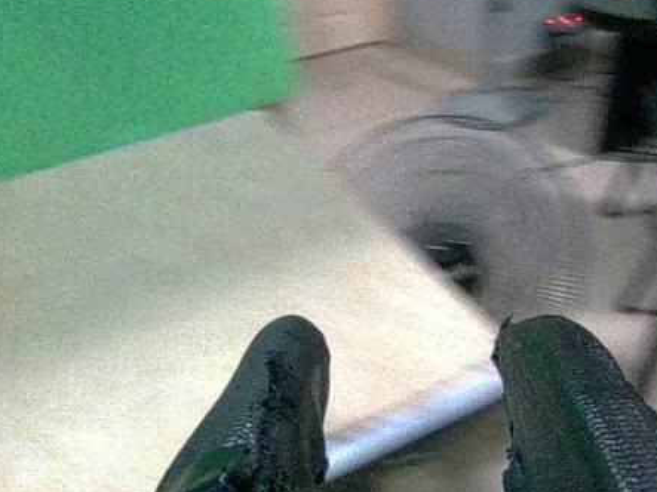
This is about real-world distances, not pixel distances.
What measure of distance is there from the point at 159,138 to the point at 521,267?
61.8 cm

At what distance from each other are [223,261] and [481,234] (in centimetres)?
65.4

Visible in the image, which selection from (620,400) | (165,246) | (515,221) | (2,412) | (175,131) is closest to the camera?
(620,400)

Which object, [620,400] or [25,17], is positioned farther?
[25,17]

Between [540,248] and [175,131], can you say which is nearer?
[175,131]

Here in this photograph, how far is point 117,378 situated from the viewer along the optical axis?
30.0cm

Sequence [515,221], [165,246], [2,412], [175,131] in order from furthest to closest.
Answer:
[515,221], [175,131], [165,246], [2,412]

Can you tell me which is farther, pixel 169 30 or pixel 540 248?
pixel 540 248

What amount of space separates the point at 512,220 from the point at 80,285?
0.725 meters

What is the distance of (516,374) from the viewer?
84 mm

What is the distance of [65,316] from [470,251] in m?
0.709

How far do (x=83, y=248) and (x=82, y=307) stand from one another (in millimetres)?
75

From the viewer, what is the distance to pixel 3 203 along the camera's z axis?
50.9cm

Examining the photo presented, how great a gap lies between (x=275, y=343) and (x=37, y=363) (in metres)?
0.280

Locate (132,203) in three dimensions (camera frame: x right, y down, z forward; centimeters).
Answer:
(-14.7, -3.1, 46.9)

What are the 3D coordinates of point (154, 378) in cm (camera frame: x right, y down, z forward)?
(-8.4, 6.5, 29.6)

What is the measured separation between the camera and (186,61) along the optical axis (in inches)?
21.66

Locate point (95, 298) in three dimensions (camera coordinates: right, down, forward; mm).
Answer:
(-138, 32, 366)

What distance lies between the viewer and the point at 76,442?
27.0 centimetres

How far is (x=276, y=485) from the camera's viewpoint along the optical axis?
6.4 centimetres

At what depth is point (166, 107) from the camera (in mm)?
562

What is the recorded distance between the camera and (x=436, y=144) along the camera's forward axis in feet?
3.097

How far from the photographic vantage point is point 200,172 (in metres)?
0.494
